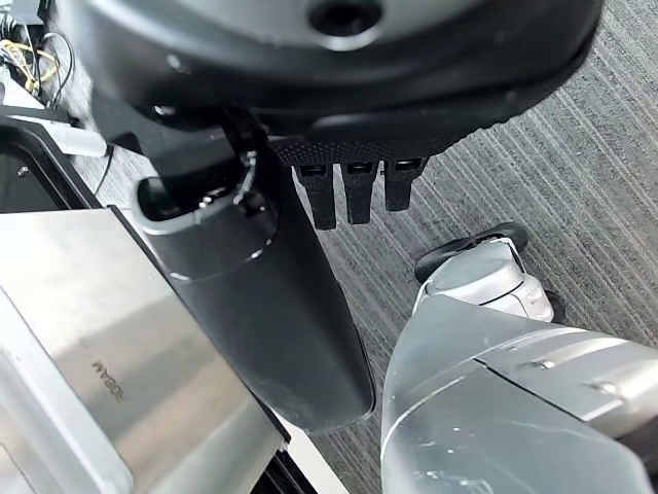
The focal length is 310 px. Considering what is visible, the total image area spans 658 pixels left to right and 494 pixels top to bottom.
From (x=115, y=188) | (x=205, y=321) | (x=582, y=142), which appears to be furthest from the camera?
(x=115, y=188)

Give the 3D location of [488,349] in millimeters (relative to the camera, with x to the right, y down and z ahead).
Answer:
(85, 48, 163)

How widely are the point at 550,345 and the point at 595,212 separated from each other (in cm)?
49.5

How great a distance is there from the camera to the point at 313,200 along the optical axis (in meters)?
0.15

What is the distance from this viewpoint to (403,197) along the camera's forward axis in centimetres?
14.7

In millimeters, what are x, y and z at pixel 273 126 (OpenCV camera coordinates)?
(-10, -25, 58)

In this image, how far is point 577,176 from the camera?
0.50 meters

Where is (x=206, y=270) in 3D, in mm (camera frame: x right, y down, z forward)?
(-24, 2, 62)

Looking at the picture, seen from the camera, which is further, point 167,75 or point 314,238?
point 314,238

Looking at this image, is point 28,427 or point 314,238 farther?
point 28,427

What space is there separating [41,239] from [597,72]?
0.74 metres

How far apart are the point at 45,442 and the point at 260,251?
0.21 meters

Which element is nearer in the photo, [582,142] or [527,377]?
[527,377]

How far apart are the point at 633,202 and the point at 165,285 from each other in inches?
26.75

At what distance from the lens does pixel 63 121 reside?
0.76 m

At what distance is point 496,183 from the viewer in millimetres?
538

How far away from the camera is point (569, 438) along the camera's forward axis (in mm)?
95

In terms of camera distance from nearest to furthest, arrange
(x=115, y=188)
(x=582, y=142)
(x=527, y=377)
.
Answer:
(x=527, y=377) → (x=582, y=142) → (x=115, y=188)

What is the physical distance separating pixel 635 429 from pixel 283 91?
139 mm

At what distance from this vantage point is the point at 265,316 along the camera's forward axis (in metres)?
0.07

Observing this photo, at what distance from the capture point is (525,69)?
0.162 feet

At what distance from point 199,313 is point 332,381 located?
39 mm

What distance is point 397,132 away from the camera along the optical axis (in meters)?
0.06
